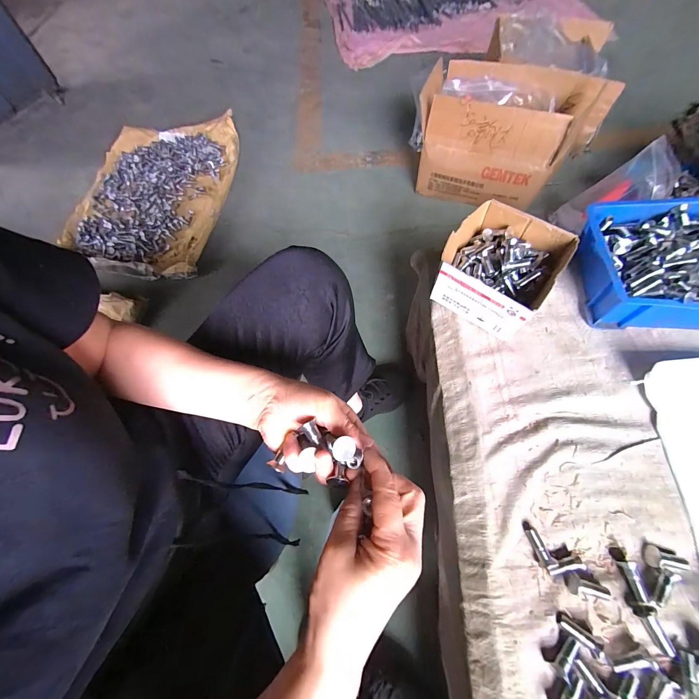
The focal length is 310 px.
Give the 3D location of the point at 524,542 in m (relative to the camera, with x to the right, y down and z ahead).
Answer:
(0.192, 0.213, 0.342)

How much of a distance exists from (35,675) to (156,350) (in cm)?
21.4

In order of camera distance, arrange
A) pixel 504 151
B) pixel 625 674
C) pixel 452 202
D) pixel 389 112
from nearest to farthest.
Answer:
pixel 625 674 < pixel 504 151 < pixel 452 202 < pixel 389 112

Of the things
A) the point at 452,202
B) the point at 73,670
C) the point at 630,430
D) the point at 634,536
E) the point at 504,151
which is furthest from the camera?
the point at 452,202

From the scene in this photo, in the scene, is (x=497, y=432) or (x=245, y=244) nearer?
(x=497, y=432)

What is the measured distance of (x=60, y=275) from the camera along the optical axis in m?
0.227

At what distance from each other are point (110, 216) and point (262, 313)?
1.095 m

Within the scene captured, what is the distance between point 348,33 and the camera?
1579 millimetres

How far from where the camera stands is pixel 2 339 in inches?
6.90

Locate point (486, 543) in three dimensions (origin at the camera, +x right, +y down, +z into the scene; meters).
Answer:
(0.151, 0.213, 0.342)

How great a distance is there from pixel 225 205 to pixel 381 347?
2.377 ft

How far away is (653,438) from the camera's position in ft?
1.256

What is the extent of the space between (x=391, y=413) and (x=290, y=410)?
1.549ft

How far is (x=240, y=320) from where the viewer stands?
1.233 feet

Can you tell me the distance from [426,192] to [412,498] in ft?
3.331

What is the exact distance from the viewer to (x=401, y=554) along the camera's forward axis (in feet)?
0.632

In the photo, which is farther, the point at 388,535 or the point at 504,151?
the point at 504,151

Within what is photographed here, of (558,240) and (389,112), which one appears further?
(389,112)

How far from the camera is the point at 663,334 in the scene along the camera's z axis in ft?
1.447

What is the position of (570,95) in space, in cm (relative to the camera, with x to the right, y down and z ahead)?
(63.7, -73.3, 89.6)

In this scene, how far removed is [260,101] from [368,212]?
0.761 m

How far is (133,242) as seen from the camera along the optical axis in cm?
98.4

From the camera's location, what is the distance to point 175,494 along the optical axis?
32.5cm
